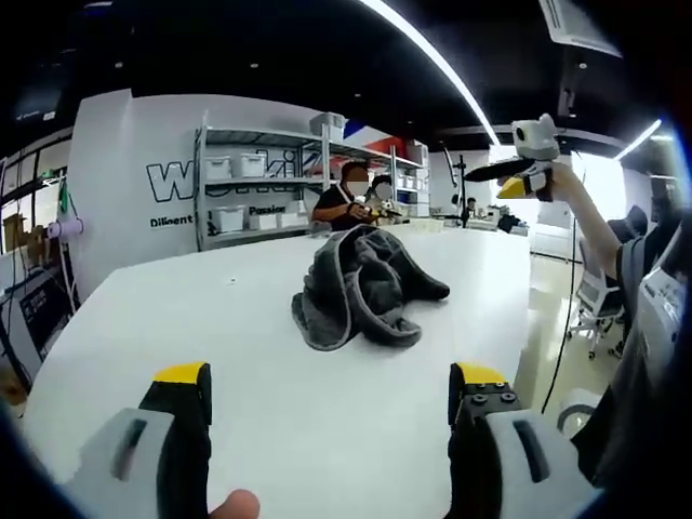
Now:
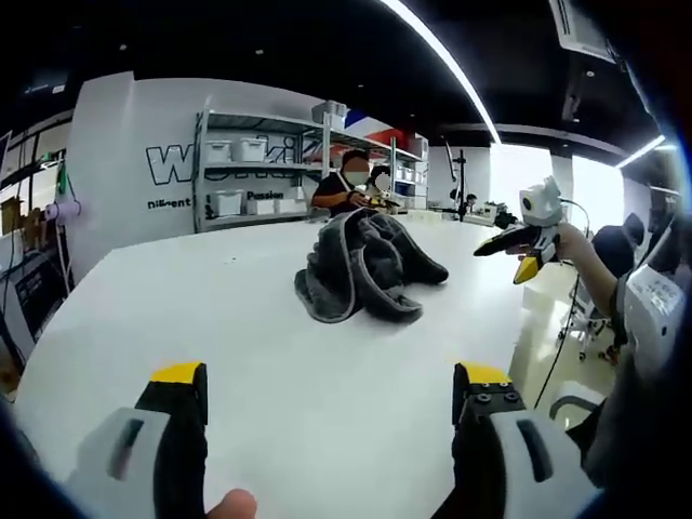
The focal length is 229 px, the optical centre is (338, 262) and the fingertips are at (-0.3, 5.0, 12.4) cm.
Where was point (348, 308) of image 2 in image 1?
[344, 335]
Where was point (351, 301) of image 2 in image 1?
[348, 326]
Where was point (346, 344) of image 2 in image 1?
[343, 370]
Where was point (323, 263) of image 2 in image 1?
[319, 287]
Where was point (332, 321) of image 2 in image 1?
[328, 349]
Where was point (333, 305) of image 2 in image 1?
[329, 331]
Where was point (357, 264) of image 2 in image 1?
[352, 288]
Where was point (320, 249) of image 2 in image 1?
[315, 272]
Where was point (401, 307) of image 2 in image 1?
[399, 332]
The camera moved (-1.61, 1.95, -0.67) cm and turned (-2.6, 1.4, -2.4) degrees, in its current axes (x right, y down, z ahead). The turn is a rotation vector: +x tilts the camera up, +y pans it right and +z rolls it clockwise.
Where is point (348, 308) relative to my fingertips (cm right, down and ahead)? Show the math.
Match in image 1: (344, 335)
Lens distortion: too large to triangulate
Depth ≈ 31.2 cm
Right of the camera = (x - centre x) · depth / focal length = (348 - 338) · 31.2 / 229 = 1.4 cm
Down from the camera = (y - centre y) · depth / focal length = (308 - 262) · 31.2 / 229 = 6.3 cm
Offset = (right, down, depth) - fingertips = (1.4, 6.3, 31.2) - (-0.3, 5.0, 12.4) = (1.7, 1.3, 18.8) cm
If I closed now, would that point be between the fingertips? no
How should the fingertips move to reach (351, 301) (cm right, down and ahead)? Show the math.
Match in image 1: (348, 326)
Lens distortion: too large to triangulate
Depth ≈ 32.0 cm
Right of the camera = (x - centre x) · depth / focal length = (351 - 338) · 32.0 / 229 = 1.8 cm
Down from the camera = (y - centre y) · depth / focal length = (301 - 262) · 32.0 / 229 = 5.4 cm
Offset = (right, down, depth) - fingertips = (1.8, 5.4, 32.0) - (-0.3, 5.0, 12.4) = (2.1, 0.4, 19.6) cm
If I closed now, would that point be between the fingertips? no
